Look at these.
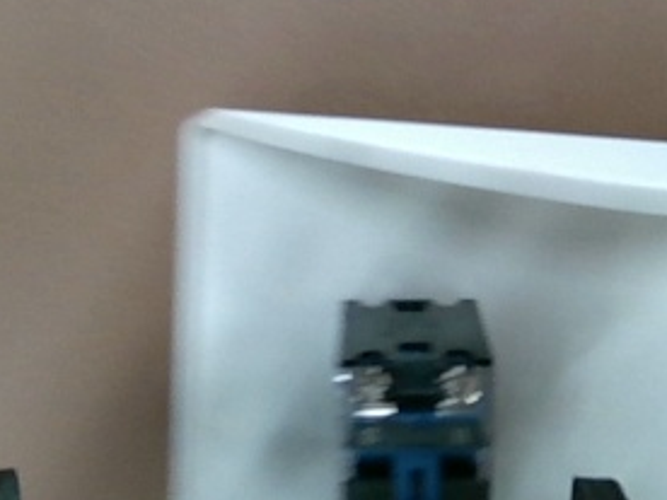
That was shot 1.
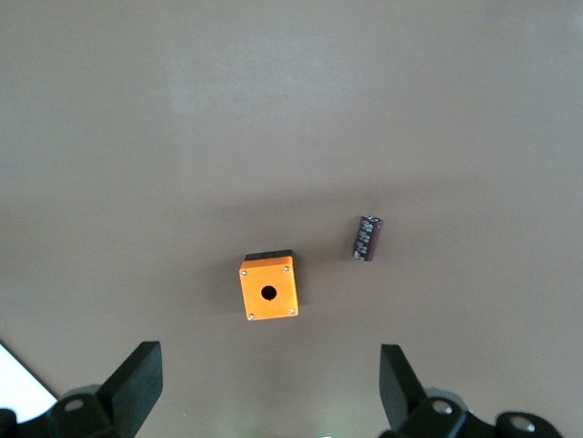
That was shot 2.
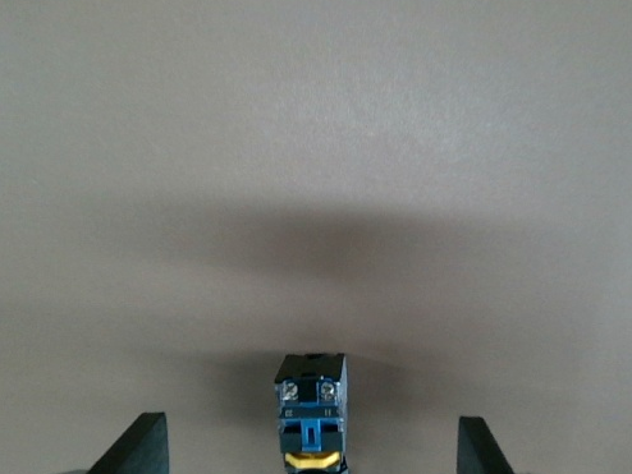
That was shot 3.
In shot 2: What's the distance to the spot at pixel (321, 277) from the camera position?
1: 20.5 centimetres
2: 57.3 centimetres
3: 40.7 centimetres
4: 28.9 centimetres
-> 2: 57.3 centimetres
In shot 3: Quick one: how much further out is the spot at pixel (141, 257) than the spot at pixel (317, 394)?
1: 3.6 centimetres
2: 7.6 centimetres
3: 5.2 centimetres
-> 1: 3.6 centimetres
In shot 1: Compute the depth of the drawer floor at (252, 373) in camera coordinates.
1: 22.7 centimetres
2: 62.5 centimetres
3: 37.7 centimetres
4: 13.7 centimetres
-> 1: 22.7 centimetres
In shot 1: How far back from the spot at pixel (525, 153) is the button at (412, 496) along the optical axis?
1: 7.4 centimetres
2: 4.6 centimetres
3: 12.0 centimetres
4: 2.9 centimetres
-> 4: 2.9 centimetres
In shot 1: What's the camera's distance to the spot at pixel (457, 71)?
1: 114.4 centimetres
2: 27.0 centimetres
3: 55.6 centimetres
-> 2: 27.0 centimetres
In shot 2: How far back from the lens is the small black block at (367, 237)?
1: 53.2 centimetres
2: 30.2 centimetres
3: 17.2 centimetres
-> 1: 53.2 centimetres
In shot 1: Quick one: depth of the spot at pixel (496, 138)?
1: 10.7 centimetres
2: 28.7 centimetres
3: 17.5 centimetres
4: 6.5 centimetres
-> 3: 17.5 centimetres
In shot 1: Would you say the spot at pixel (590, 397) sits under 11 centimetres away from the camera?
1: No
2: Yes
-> 1: No
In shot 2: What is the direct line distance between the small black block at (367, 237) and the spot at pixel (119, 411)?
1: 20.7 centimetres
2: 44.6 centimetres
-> 2: 44.6 centimetres
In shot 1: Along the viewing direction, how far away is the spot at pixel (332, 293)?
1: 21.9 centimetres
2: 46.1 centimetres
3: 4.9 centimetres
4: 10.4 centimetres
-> 1: 21.9 centimetres
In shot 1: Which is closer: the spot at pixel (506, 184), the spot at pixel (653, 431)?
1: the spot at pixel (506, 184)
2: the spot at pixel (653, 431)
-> 1: the spot at pixel (506, 184)
